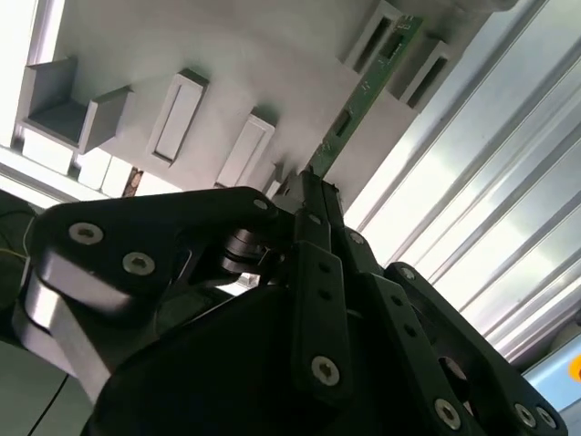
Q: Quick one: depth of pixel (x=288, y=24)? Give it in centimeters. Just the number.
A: 19.8
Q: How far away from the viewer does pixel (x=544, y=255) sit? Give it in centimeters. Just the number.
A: 27.6
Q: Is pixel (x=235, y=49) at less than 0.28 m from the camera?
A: yes
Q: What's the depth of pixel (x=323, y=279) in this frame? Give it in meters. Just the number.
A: 0.091
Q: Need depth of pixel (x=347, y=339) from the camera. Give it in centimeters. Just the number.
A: 7.5
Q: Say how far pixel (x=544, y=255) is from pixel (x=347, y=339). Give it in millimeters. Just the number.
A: 272
